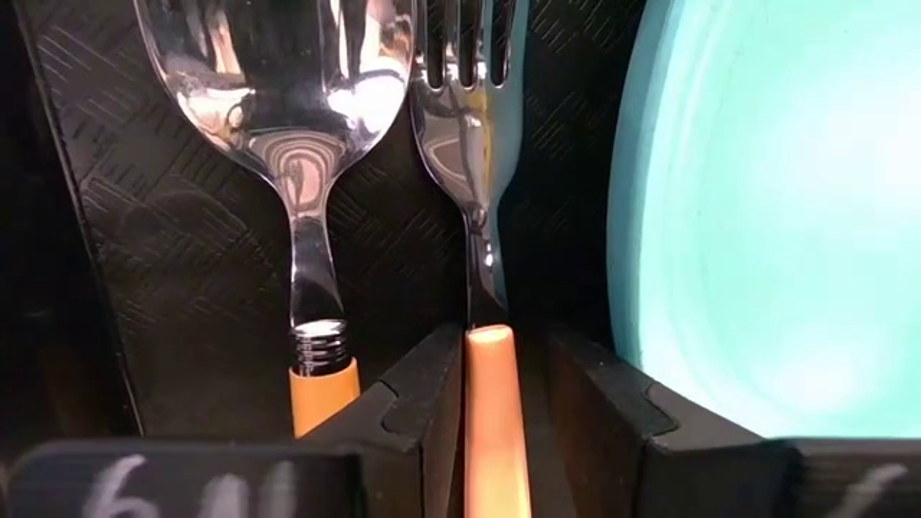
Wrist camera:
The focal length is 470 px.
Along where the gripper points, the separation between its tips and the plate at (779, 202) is 1.7 cm.
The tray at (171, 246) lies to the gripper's left.
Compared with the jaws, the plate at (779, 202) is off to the right.
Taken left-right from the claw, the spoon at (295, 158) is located 3.9 cm left.
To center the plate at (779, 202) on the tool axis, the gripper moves 6.8 cm right and 3.0 cm up.
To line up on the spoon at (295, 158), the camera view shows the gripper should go up.
